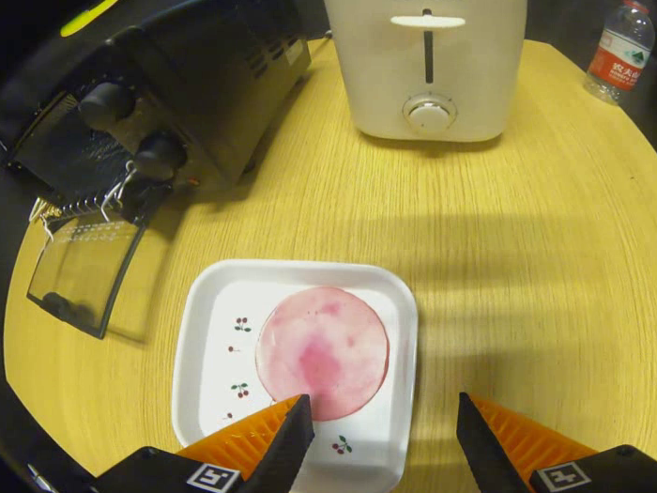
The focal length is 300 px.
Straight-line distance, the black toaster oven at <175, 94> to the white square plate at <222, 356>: 19.6 centimetres.
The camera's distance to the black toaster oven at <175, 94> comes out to 15.1 centimetres.
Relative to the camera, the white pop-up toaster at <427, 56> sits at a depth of 15.4 centimetres.
